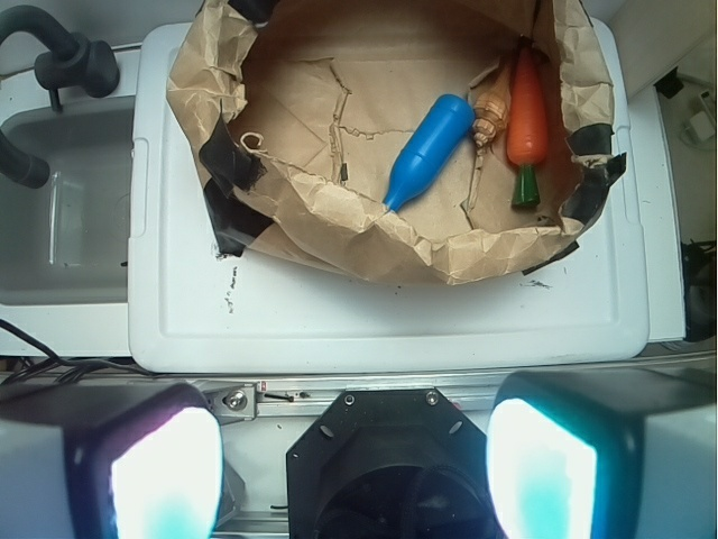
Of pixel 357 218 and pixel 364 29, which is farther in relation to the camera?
pixel 364 29

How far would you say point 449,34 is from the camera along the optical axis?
0.292m

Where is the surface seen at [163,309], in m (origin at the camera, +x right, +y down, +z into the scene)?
(-0.136, 0.026, 0.280)

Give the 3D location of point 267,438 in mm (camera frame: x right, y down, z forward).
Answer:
(-55, 122, 272)

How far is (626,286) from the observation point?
27.5cm

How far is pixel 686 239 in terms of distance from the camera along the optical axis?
0.278 m

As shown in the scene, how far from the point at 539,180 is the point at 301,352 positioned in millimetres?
223

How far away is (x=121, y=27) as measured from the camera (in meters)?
0.295

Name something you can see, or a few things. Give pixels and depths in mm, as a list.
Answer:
- tan striped shell (490, 110): 266 mm
- orange carrot (527, 112): 270 mm
- white plastic lid (381, 320): 278 mm

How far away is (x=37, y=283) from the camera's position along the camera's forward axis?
28.9cm

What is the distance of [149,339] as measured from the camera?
278 mm

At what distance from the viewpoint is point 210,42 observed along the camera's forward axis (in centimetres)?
19.0

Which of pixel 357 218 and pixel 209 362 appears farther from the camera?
pixel 209 362

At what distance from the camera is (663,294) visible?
0.901ft

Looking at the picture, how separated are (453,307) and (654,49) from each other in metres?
0.250

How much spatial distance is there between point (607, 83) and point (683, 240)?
17.7 cm

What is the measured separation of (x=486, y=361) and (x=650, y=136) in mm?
236
